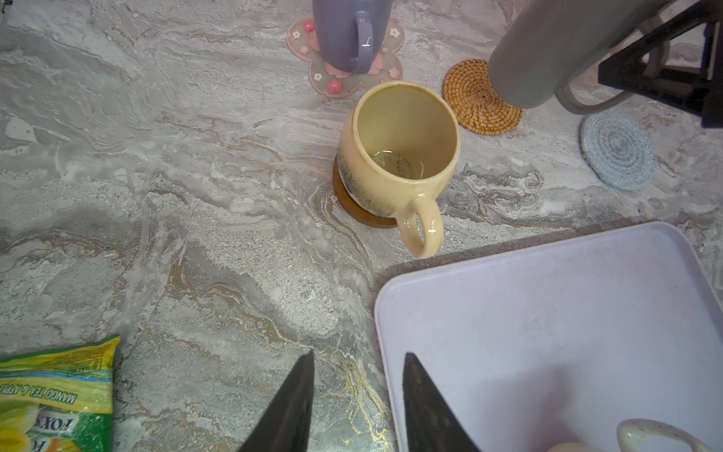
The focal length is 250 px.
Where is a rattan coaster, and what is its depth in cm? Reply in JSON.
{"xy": [485, 115], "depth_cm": 31.9}
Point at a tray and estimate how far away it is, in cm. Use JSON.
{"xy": [563, 338], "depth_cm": 26.1}
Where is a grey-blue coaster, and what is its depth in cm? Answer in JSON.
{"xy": [616, 145], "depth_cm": 33.0}
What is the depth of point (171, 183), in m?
0.259
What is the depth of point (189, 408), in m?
0.213
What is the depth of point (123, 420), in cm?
20.6
